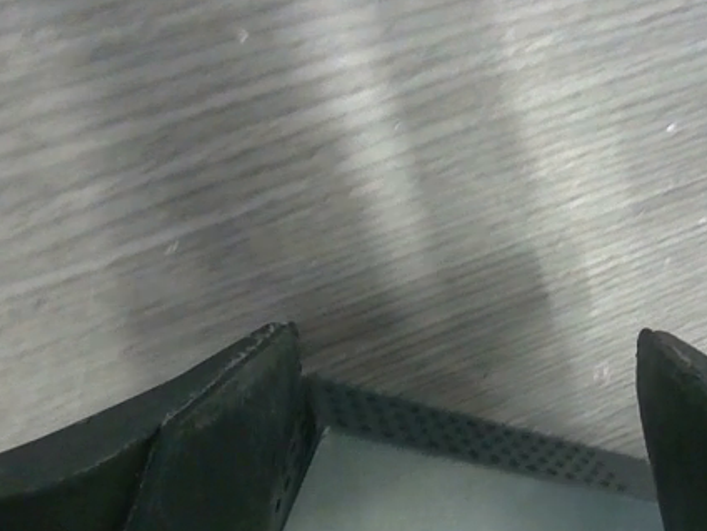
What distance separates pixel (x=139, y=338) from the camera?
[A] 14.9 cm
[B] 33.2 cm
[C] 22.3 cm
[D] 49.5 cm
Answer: [A]
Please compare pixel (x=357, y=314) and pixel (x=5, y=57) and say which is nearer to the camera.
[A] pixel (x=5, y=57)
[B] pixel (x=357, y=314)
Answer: [A]
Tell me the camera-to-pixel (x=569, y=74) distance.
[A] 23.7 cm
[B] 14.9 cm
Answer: [B]
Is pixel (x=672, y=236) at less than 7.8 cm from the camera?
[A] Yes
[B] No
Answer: [B]
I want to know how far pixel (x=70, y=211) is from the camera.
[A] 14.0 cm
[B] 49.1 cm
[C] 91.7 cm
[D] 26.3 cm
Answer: [A]
